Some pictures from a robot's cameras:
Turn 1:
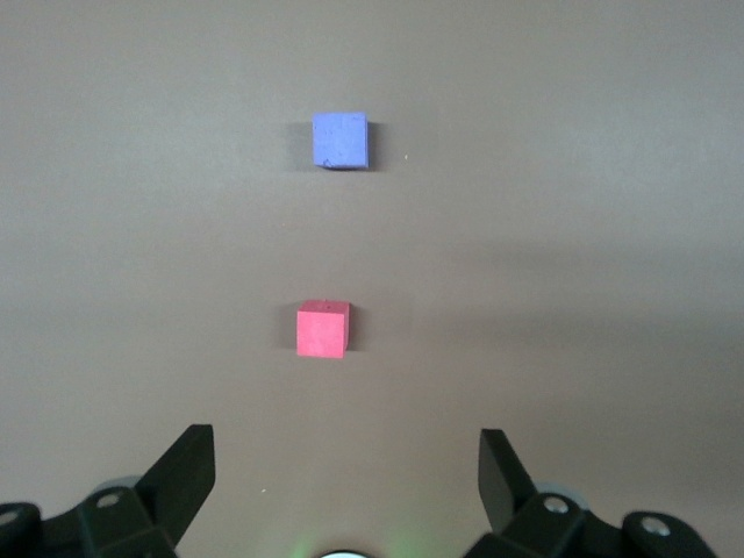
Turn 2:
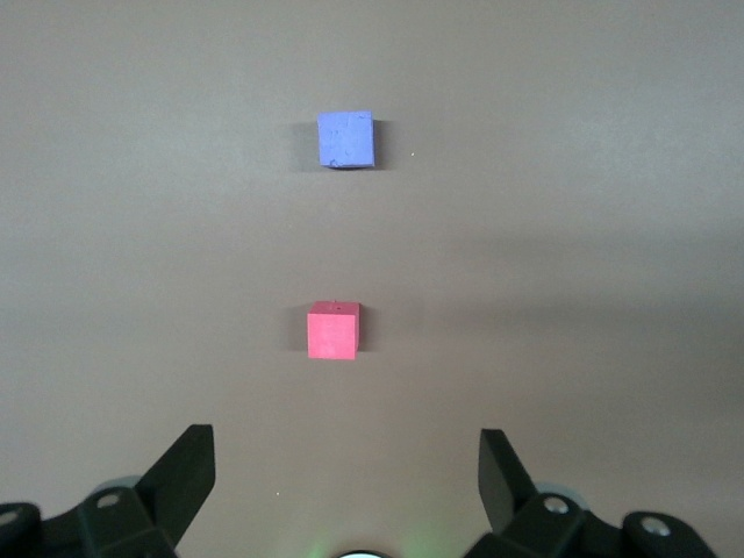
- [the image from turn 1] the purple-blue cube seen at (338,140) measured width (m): 0.066
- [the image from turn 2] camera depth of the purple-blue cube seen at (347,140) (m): 0.515
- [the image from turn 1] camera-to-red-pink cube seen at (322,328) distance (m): 0.569
